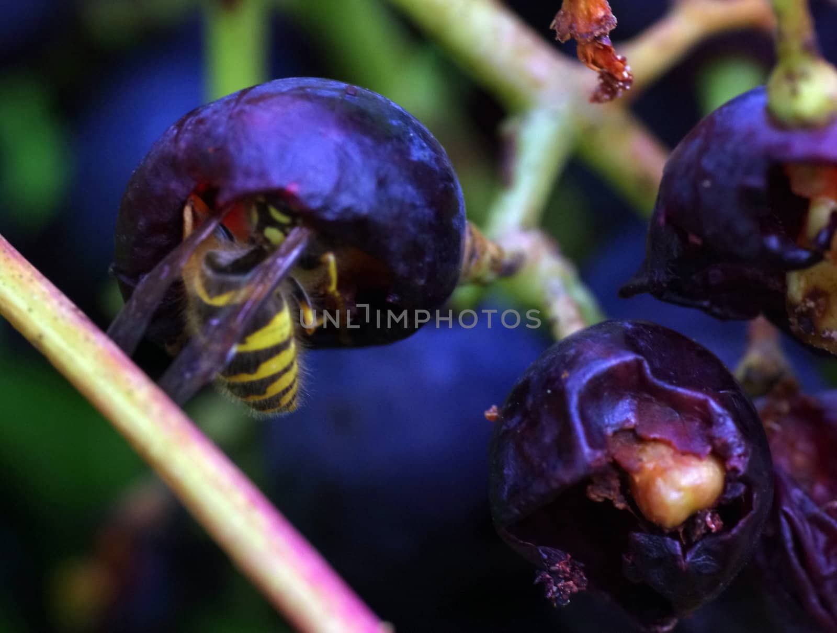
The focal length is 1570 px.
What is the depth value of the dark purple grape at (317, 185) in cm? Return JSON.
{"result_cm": 7.3}
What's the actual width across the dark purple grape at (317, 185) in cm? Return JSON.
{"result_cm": 1.6}
